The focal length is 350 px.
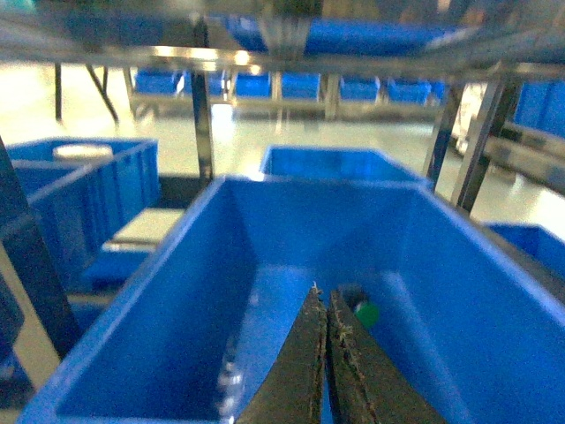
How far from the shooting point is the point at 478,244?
398 millimetres

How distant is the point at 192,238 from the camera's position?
40.9cm

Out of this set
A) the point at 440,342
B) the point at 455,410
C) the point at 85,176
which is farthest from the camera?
the point at 85,176

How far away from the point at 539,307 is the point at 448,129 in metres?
0.764

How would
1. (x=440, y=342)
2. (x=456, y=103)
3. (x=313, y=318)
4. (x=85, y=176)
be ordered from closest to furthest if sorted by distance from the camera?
(x=313, y=318), (x=440, y=342), (x=85, y=176), (x=456, y=103)

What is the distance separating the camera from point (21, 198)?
273mm

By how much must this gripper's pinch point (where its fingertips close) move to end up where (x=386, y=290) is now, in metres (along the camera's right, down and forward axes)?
(0.161, 0.100, 0.508)

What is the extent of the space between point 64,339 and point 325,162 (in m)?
0.827

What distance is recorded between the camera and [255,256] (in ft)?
2.159

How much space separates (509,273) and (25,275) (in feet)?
1.409

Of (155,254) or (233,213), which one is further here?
(233,213)

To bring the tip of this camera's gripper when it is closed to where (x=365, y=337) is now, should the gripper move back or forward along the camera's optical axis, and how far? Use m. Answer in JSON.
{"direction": "back", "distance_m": 0.024}

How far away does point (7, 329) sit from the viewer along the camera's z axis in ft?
0.973

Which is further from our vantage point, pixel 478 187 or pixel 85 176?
pixel 478 187

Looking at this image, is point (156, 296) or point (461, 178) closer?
point (156, 296)

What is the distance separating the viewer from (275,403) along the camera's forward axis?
6.1 cm

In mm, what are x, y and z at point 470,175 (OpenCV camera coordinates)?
(512, -125, 985)

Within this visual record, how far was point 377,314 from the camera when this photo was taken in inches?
19.74

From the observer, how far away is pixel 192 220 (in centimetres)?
41.5

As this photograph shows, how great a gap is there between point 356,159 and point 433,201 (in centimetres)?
52.5

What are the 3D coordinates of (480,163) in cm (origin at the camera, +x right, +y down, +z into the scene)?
(52.8, -15.3, 96.0)

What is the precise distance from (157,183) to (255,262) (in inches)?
20.51

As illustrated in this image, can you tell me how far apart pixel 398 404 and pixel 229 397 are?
0.386 meters

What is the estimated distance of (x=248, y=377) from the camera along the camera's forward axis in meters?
0.423

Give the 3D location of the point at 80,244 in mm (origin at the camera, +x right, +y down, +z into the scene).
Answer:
(-359, 43, 605)

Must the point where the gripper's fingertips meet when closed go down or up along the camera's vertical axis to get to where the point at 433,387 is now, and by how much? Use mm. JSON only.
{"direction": "down", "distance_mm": 181}

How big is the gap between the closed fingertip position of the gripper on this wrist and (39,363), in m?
0.342
